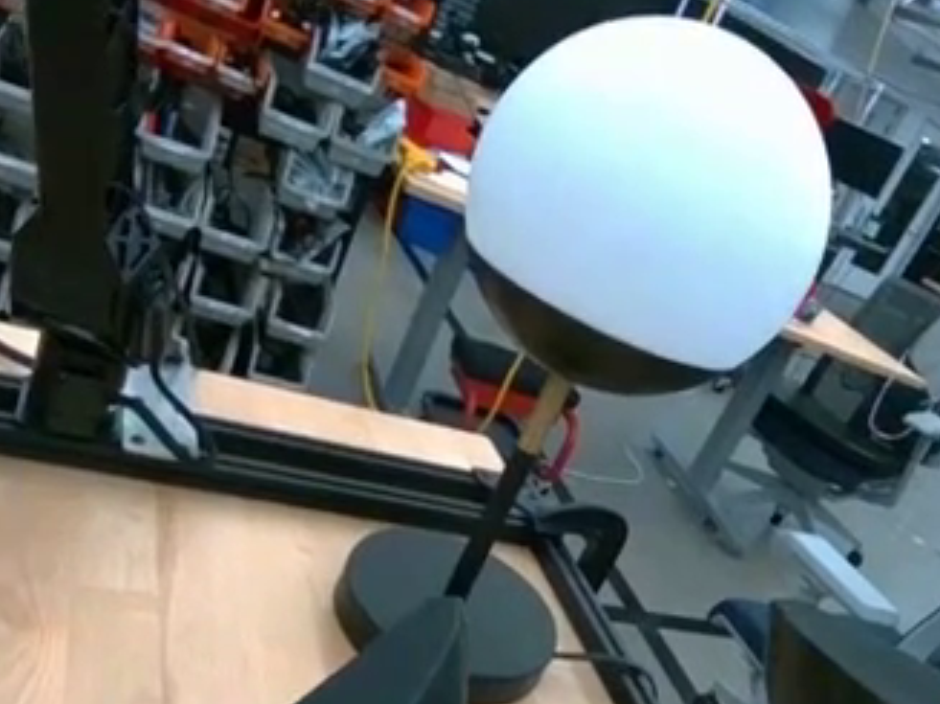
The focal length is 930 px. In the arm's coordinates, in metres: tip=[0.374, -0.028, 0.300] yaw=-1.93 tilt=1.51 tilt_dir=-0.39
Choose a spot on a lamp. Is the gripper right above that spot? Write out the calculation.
Lamp: at (648, 199)
Spot straight below the gripper: below the picture
Gap right in the picture ≈ 0.048 m
Gap up in the picture ≈ 0.368 m
Picture right, in the arm's axes = (cos(yaw), sin(yaw)) = (cos(-1.93), sin(-1.93)) = (-0.352, -0.936)
Picture up, in the arm's axes = (-sin(yaw), cos(yaw)) = (0.936, -0.352)
Move = gap right × picture right + gap up × picture up = 0.048 × (-0.352, -0.936) + 0.368 × (0.936, -0.352) = (0.328, -0.174) m
Target = tip + move = (0.374, -0.028) + (0.328, -0.174) = (0.702, -0.202) m
Length of the move = √(0.328² + (-0.174)²) = 0.371 m
Lined up (within 0.02 m)? 0.371 ≥ 0.02, so no
